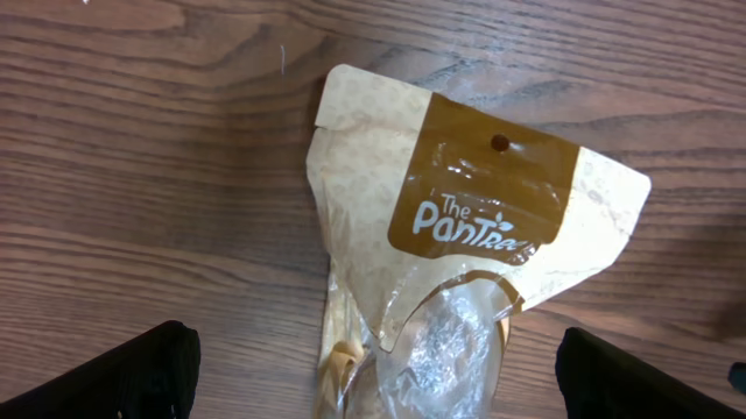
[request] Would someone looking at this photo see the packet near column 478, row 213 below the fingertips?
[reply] no
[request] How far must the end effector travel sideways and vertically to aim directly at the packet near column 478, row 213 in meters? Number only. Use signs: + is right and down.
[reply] 0.042, -0.005
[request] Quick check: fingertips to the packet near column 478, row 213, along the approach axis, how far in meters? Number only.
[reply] 0.064
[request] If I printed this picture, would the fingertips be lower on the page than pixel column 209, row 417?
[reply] no
